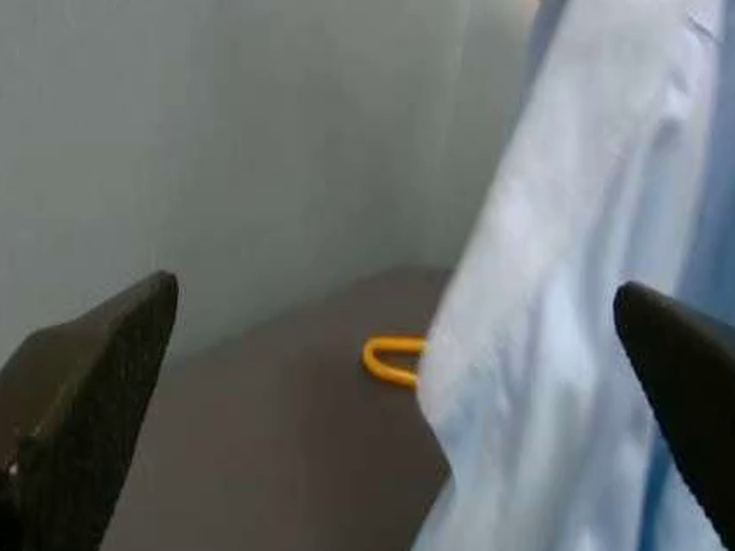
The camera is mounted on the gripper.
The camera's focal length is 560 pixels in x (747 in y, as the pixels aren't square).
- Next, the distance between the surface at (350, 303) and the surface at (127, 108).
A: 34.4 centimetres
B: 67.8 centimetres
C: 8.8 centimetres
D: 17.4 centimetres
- A
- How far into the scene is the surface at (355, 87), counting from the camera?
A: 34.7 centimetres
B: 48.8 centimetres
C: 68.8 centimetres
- C
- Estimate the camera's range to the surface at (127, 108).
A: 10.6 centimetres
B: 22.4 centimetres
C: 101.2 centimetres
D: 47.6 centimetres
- D
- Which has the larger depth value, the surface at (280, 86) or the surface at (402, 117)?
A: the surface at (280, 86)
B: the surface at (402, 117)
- B
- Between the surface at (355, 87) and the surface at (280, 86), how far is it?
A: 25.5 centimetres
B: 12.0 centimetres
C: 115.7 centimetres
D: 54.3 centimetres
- B
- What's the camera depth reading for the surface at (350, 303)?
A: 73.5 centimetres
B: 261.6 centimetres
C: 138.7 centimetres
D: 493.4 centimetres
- A
